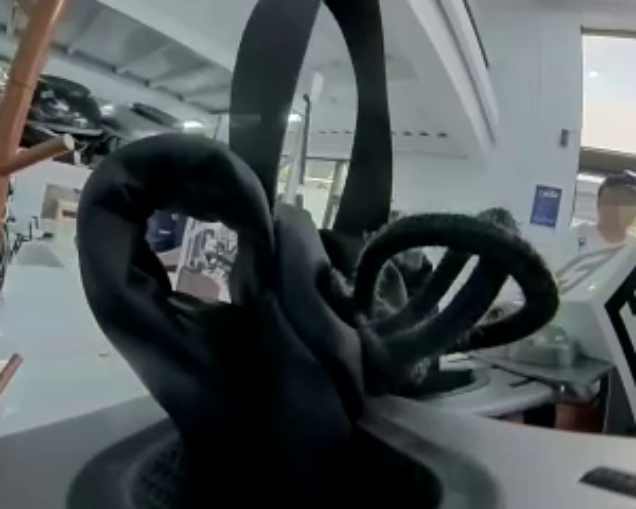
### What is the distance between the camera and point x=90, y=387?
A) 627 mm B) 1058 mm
B)

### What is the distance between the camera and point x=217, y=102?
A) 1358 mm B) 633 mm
A)

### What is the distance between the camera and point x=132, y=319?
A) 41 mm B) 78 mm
B)

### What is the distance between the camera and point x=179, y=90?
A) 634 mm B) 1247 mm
B)

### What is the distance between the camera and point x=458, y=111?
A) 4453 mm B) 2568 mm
B)

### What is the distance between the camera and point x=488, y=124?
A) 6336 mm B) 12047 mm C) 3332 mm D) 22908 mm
C)

